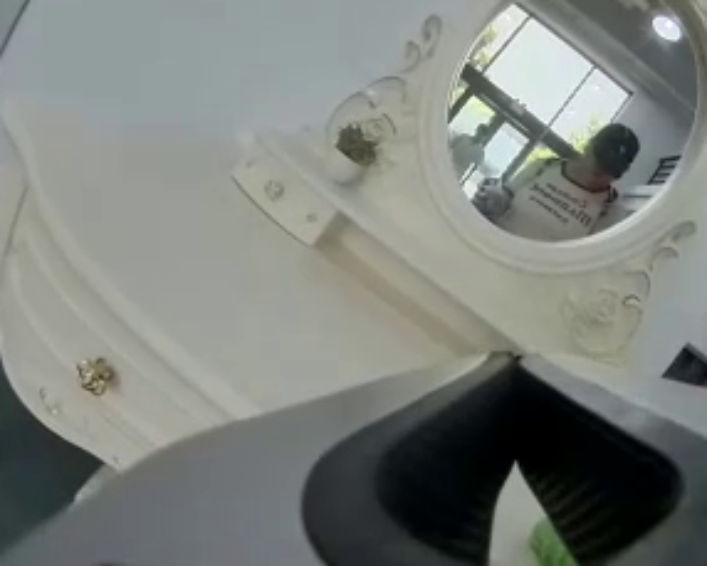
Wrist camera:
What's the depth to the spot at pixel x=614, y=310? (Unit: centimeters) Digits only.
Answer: 53.7
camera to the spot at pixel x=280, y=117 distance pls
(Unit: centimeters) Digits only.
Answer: 64.0
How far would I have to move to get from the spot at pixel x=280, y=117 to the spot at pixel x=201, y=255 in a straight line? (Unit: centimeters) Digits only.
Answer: 30.7
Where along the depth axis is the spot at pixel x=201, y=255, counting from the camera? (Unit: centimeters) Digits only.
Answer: 46.6
